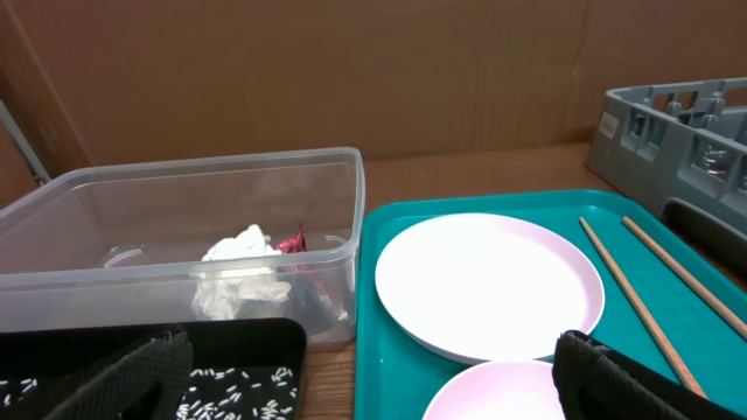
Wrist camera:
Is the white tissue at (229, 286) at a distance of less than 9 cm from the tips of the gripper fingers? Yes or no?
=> No.
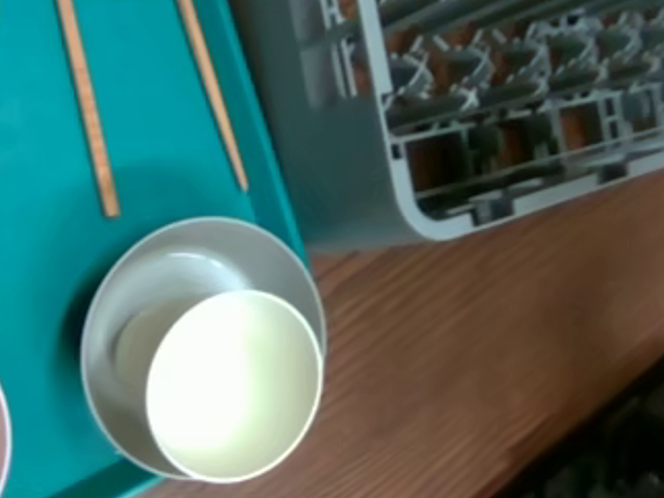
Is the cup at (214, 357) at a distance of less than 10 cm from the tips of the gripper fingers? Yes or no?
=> No.
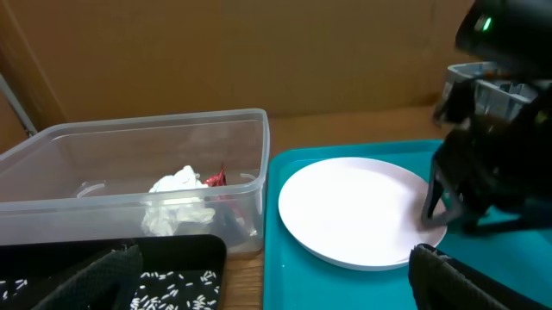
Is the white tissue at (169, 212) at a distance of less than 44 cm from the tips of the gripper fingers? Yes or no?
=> Yes.
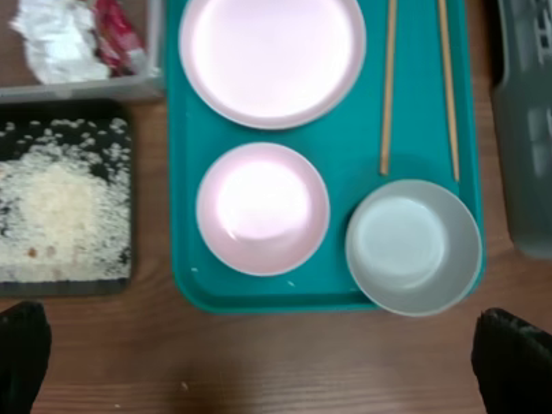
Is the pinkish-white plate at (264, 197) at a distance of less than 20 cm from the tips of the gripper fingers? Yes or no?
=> No.
